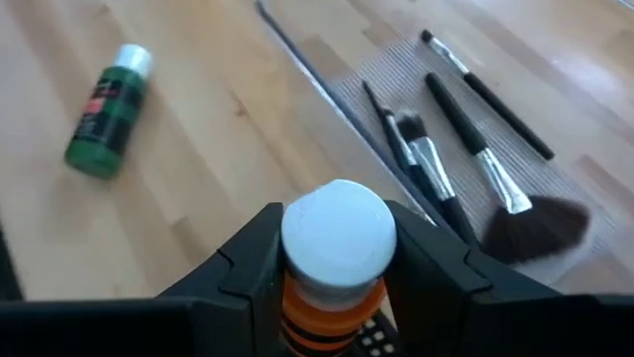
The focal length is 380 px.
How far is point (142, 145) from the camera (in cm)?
28.5
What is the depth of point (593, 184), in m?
0.254
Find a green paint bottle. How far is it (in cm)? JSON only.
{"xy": [94, 150], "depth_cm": 25.1}
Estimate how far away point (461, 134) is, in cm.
26.9
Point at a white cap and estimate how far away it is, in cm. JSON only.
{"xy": [134, 57], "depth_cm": 28.7}
